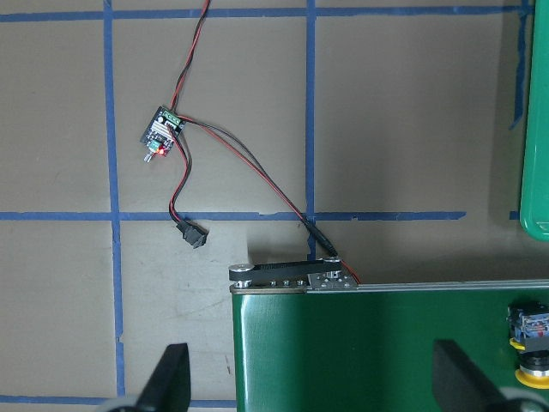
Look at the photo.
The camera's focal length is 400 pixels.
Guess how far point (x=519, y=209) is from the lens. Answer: 47.5 cm.
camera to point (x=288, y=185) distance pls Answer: 48.0 cm.
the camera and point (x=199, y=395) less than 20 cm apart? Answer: Nope.
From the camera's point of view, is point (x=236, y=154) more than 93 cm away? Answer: Nope.
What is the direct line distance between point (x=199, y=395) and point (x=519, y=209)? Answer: 45.5 cm.
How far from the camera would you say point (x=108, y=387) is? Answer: 50.8 cm.
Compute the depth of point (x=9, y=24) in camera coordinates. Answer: 47.3 cm.
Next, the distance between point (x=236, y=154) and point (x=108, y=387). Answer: 33.9 cm.
